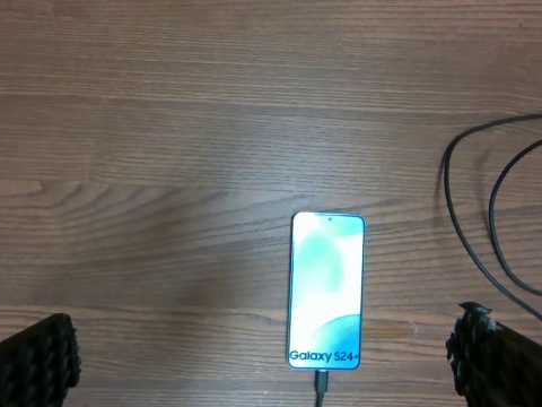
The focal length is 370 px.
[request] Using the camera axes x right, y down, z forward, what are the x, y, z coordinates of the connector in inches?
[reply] (2.7, 7.3, 14.7)
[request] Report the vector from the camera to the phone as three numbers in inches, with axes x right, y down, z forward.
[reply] (2.9, 3.5, 14.7)
